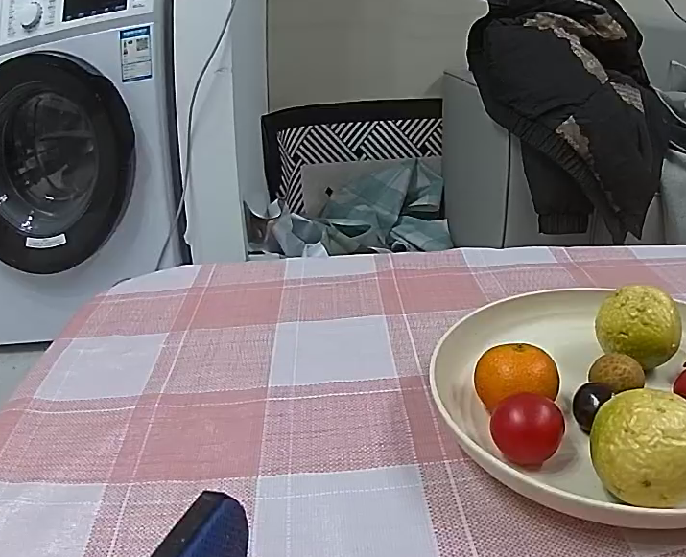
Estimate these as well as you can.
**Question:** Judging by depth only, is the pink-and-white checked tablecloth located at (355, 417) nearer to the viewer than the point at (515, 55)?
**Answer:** yes

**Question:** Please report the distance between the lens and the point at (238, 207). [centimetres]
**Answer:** Somewhere near 120.7 centimetres.

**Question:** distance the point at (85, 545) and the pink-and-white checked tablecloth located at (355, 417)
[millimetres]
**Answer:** ~145 millimetres

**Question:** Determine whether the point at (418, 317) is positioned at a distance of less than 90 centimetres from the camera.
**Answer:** yes

